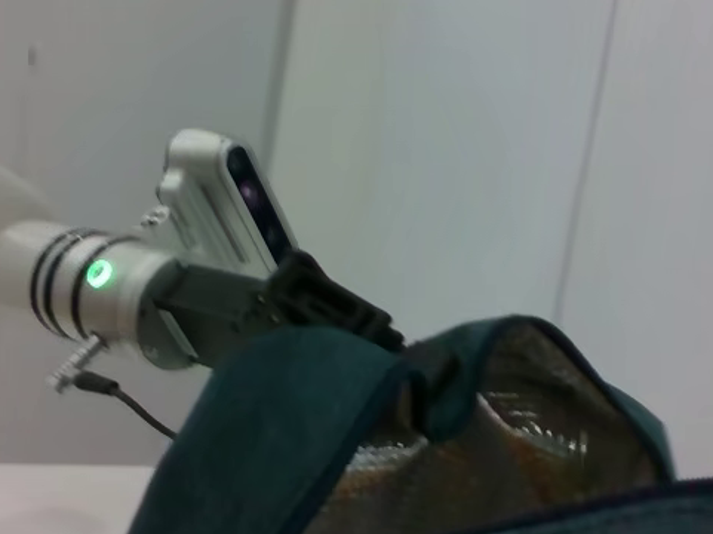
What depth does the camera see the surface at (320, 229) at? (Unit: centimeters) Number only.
114.2
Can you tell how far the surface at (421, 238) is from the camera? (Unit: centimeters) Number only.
89.4
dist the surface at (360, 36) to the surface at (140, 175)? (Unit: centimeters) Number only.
53.5
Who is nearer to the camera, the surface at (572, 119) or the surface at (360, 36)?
surface at (572, 119)
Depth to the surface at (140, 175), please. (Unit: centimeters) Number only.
146.3
